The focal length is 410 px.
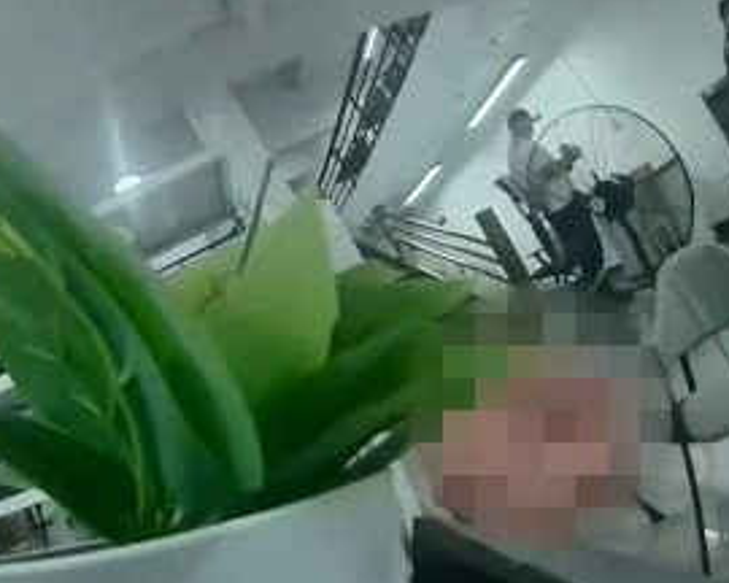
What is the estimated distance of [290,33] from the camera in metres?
2.121

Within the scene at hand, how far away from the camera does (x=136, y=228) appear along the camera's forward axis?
1469 mm

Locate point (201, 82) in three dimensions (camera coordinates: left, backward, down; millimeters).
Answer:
(771, -1929, -1135)

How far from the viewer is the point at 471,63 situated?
4.123 m

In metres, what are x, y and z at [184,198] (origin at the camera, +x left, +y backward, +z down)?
(0.686, -1.502, -0.390)

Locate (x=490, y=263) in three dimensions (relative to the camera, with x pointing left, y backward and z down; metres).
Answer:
(-1.323, -4.596, -0.298)

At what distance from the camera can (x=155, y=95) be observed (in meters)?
1.894

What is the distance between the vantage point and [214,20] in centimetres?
193.6

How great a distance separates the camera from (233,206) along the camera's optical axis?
6.031 feet

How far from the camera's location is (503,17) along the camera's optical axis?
361.4 cm

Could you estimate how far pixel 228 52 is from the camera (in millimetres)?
1996

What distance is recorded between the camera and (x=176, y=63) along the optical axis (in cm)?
191.0
